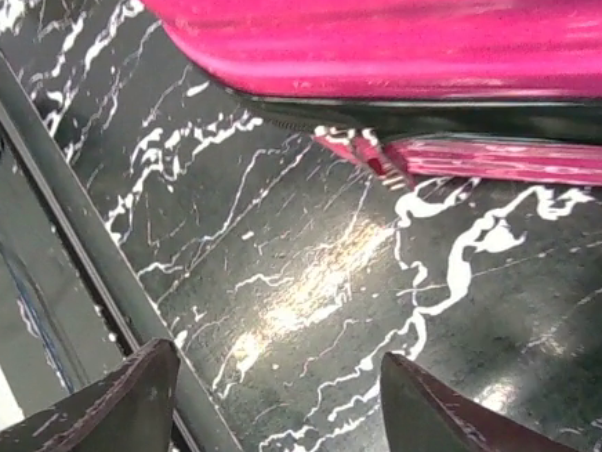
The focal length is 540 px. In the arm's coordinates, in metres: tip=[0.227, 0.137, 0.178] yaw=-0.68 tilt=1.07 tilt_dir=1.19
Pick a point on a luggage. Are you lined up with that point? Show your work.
Luggage: pixel (561, 71)
Where the gripper would land, going straight down: (422, 364)
Error right in the picture: about 0.076 m
Error up in the picture: about 0.070 m
Picture right, in the arm's axes = (cos(yaw), sin(yaw)) = (cos(-0.68), sin(-0.68)) = (0.778, -0.629)
Picture up, in the arm's axes = (-sin(yaw), cos(yaw)) = (0.629, 0.778)
Move = error right * picture right + error up * picture up = 0.076 * (0.778, -0.629) + 0.070 * (0.629, 0.778) = (0.103, 0.007) m
Target = tip + move = (0.227, 0.137) + (0.103, 0.007) = (0.330, 0.144) m
Length of the move = sqrt(0.103^2 + 0.007^2) = 0.103 m
Lined up (within 0.02 m)? 0.103 >= 0.02, so no
